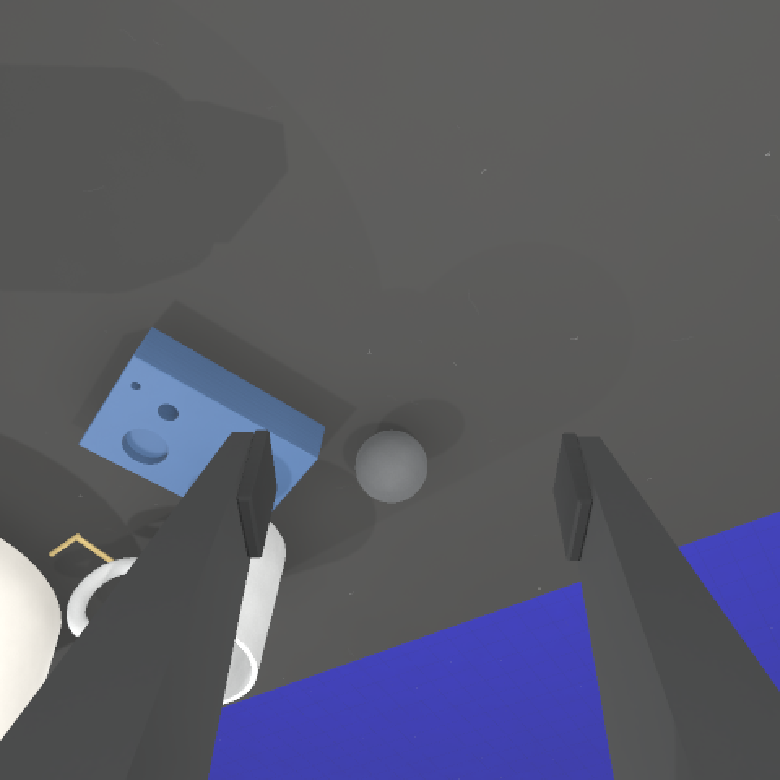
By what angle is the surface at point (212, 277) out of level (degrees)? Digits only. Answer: 0
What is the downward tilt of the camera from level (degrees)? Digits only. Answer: 55
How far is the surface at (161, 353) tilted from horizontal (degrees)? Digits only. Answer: 90
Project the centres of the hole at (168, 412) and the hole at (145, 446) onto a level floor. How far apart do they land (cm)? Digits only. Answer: 2.8
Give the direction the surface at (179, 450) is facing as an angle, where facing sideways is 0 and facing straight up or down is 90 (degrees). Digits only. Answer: 90
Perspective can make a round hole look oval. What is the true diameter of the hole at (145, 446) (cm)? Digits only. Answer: 2.4
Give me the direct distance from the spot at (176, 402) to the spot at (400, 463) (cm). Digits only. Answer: 11.9
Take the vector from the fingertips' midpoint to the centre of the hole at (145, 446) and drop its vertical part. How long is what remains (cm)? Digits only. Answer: 22.1
